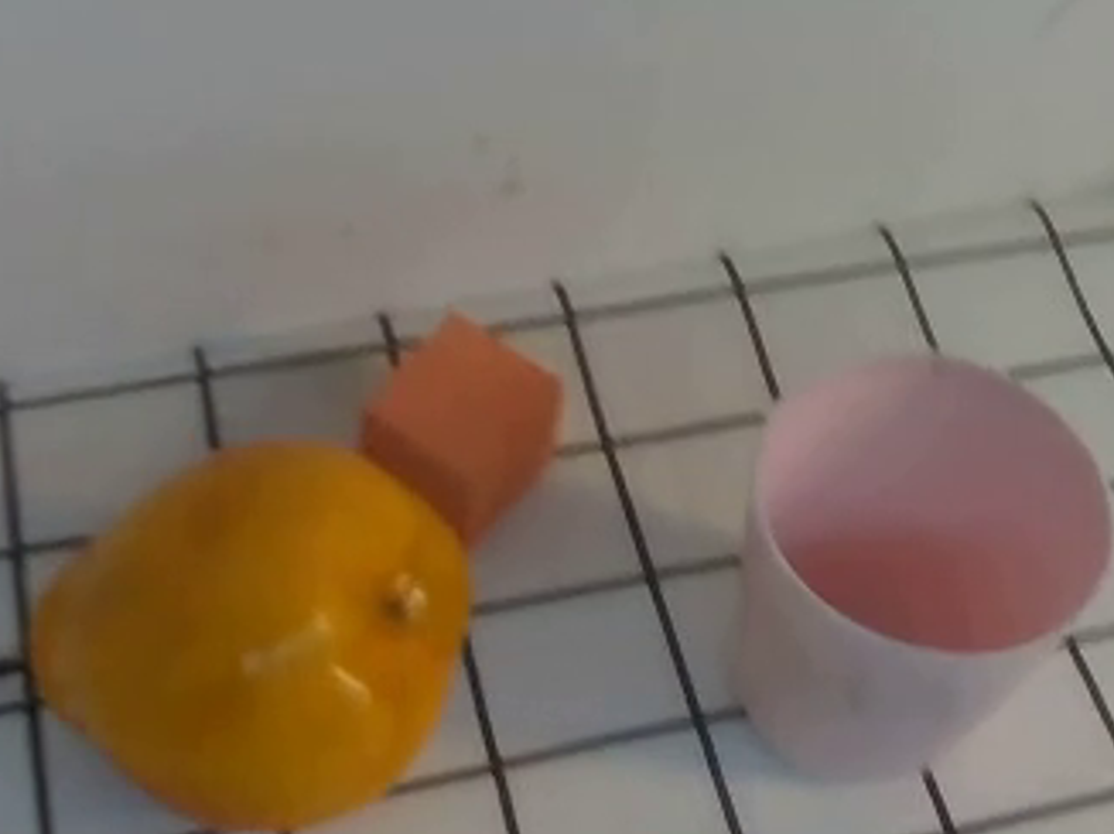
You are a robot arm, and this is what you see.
Moving the cup at pixel column 927, row 541 over to the orange cube at pixel column 466, row 422 requires a horizontal shift in the frame to the left.
Carrying the cup at pixel column 927, row 541 to the fruit at pixel column 254, row 637 means a horizontal move to the left in the frame.
The answer for where the fruit at pixel column 254, row 637 is vertically in the image relative to the orange cube at pixel column 466, row 422 is down.
